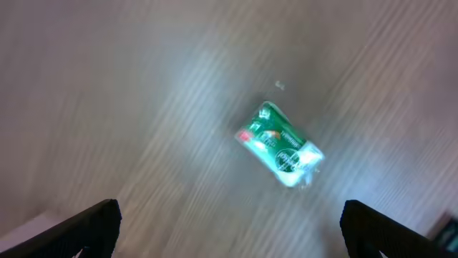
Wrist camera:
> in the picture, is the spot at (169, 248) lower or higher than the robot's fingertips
lower
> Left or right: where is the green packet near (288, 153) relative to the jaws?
right
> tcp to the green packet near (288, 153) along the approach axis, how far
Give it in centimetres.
15.2cm
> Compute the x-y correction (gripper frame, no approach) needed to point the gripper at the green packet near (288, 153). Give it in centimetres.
right: 6.8cm; down: 6.2cm
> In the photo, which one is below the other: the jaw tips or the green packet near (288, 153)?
the jaw tips
